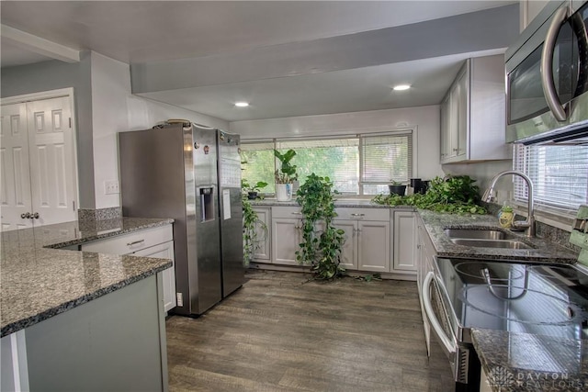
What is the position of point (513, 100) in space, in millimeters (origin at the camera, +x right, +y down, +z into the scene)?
(824, -360, 1180)

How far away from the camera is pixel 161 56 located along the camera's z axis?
283cm

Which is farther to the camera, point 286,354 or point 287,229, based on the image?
point 287,229

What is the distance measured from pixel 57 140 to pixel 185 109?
1494 millimetres

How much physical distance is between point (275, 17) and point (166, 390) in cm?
226

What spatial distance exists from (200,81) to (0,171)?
2151mm

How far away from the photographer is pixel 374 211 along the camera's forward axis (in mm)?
3682

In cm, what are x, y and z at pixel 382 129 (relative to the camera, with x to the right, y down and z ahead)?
(118, -88, 417)

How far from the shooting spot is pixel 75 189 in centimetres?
273

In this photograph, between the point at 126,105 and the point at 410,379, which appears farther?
the point at 126,105

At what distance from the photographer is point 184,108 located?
3918 millimetres

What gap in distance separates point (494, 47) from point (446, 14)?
0.39 m

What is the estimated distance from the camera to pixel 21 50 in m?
2.54

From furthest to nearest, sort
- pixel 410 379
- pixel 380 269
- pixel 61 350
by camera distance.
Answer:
pixel 380 269 → pixel 410 379 → pixel 61 350

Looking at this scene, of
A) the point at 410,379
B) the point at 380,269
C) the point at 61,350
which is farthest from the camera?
the point at 380,269

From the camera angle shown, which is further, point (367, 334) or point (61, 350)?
point (367, 334)

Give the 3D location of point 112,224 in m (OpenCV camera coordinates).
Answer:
(-1.47, 0.23, 2.54)

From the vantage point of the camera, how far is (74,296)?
3.34 ft

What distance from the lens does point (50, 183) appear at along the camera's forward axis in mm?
2848

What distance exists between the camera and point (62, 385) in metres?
1.00

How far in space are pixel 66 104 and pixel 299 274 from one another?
302 cm

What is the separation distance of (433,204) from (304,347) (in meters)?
1.86

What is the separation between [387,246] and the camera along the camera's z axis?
3.68 metres
